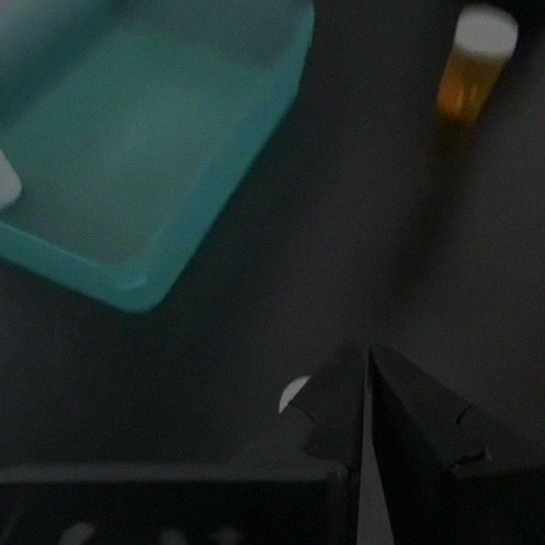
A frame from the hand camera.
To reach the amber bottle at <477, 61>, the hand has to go right.
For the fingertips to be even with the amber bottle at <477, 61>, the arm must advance 0.30 m.
